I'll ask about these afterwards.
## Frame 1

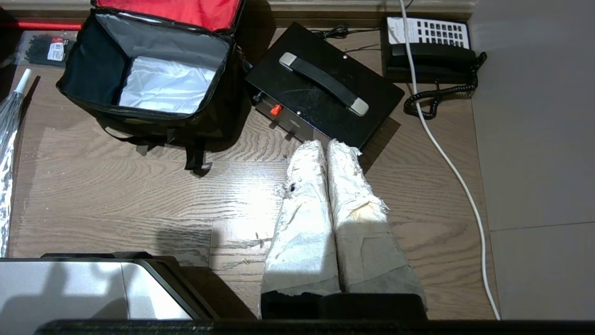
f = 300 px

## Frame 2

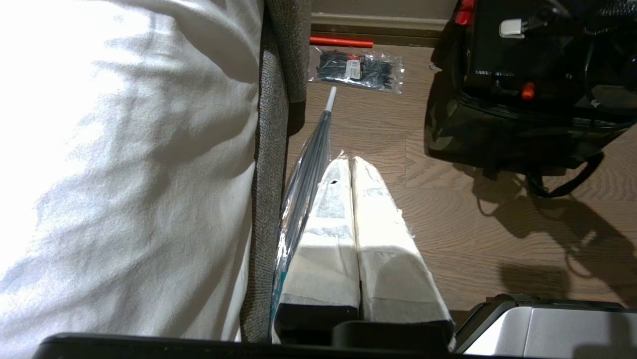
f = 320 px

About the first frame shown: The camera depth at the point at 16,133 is 28.1in.
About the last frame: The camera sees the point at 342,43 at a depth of 31.7in.
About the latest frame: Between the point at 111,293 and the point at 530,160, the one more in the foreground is the point at 111,293.
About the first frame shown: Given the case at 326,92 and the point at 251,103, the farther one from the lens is the point at 251,103.
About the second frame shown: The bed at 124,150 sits 6.1in from the camera.
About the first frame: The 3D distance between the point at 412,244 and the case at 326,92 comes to 14.6in.
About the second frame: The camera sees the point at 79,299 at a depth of 5.2in.
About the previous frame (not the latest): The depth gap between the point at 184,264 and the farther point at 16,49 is 5.4in.
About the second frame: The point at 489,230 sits 26.8in from the camera.
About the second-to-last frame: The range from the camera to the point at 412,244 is 25.5in.
